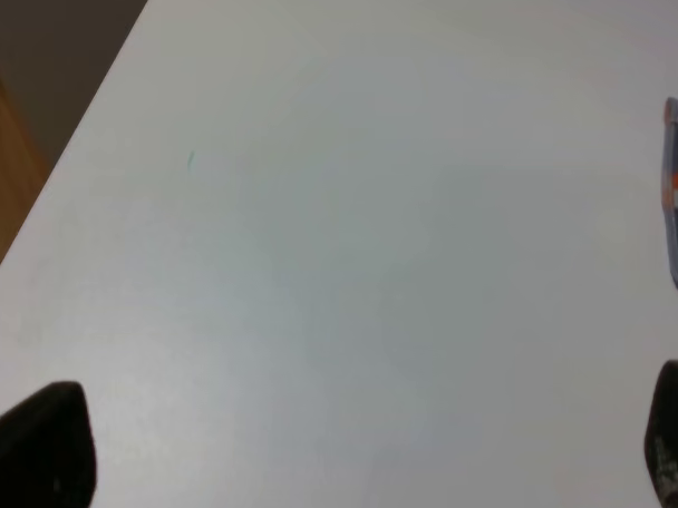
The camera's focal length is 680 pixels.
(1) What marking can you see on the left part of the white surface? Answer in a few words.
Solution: A small teal mark
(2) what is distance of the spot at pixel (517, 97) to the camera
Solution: Close to 39.6cm.
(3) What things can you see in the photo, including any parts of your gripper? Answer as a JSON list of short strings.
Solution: ["white surface", "black gripper fingertips", "partly visible object with clear edges and a bit of red", "brown area beyond the surface's edge"]
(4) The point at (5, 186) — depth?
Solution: The point at (5, 186) sits about 120.1cm away.
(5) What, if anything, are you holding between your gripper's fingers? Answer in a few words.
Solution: Nothing
